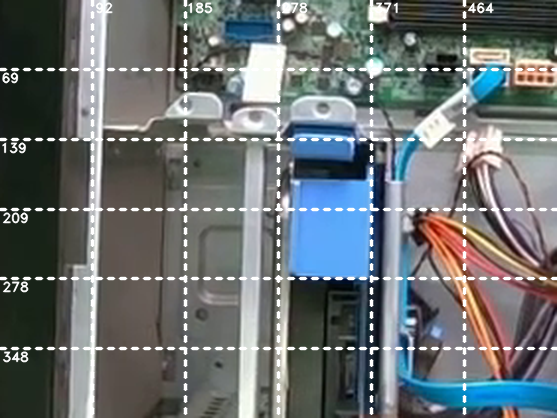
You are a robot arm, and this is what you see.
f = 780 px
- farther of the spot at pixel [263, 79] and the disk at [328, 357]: the spot at pixel [263, 79]
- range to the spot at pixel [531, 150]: 347mm
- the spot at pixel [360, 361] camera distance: 216mm
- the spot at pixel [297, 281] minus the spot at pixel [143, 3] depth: -100mm
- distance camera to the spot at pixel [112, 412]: 289mm
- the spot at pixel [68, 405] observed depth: 209mm
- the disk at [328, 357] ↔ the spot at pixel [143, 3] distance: 172mm
